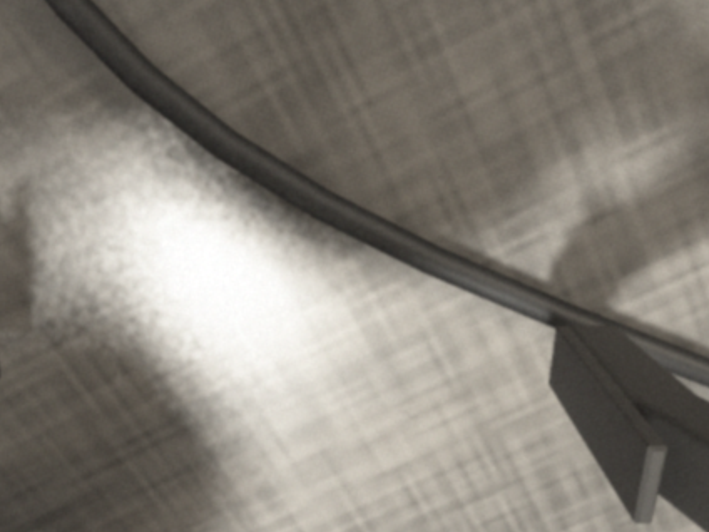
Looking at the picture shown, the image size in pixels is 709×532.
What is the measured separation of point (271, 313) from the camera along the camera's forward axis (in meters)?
0.13

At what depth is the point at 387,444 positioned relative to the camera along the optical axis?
0.14m

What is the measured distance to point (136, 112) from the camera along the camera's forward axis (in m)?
0.11

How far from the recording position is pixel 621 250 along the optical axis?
12.8 centimetres

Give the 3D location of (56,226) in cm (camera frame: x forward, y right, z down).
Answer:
(11.9, -5.3, -0.7)

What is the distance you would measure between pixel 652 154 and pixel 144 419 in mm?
108

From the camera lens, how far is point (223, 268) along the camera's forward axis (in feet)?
0.41

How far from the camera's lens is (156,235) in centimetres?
12.0

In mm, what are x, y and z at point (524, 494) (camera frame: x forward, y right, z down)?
(145, 36, 49)

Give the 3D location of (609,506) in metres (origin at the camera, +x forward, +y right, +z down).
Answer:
(0.148, 0.055, 0.052)

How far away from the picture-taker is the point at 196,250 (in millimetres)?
122

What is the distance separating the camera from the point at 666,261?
12.9 centimetres

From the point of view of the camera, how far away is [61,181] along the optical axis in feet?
0.38
